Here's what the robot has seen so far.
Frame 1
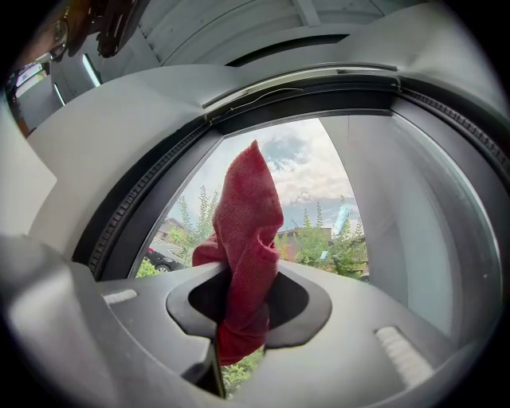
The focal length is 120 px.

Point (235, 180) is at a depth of 3.5 inches.
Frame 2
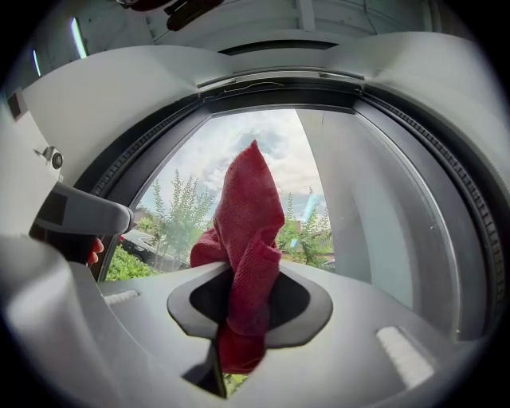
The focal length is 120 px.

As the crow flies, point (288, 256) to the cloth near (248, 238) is 90.0 inches.
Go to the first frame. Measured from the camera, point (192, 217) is 110.4 inches away.
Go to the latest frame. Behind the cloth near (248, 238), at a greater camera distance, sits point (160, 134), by 6.9 inches.
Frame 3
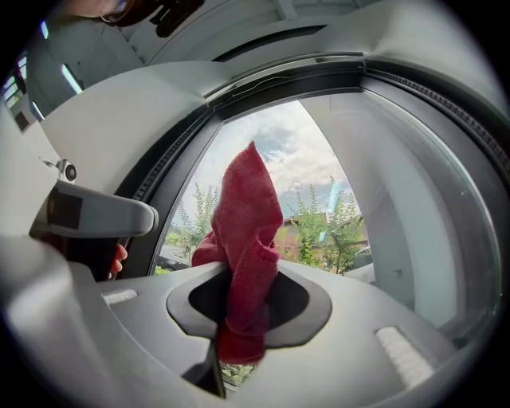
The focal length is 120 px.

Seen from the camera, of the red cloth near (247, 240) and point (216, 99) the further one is point (216, 99).
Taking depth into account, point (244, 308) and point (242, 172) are 4.2 inches apart.
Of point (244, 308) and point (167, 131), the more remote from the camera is point (167, 131).
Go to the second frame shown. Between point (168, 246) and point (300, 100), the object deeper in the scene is point (168, 246).
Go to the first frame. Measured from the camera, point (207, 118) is 15.9 inches away.
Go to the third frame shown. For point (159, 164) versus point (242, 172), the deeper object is point (159, 164).
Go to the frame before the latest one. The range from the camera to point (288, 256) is 81.1 inches.
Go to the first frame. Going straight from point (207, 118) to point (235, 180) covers 18.8 inches.
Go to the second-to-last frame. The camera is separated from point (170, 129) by 11.5 inches.
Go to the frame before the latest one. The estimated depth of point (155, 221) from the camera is 96.1 inches.
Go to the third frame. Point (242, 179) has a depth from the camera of 3.5 inches.
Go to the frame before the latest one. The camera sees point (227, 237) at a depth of 3.5 inches.
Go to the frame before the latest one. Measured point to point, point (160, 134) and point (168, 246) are 128.4 inches apart.
